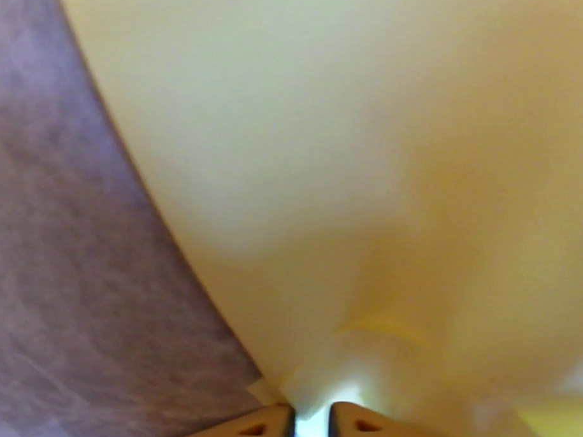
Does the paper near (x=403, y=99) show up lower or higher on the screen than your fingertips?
higher
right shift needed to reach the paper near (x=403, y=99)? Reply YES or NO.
YES
